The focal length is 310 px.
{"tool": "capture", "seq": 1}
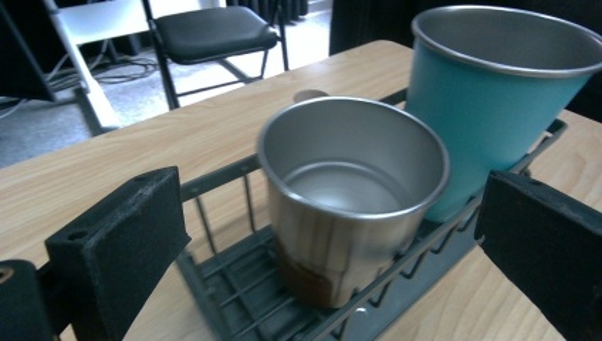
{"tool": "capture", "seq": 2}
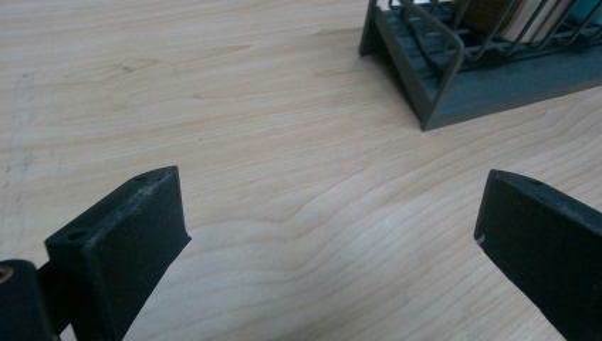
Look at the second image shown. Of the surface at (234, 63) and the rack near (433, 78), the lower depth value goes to the rack near (433, 78).
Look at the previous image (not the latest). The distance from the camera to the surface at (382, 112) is 15.5 centimetres.
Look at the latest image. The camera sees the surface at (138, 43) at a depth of 23.9 centimetres.
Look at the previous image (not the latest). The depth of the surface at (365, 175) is 17.0 centimetres.
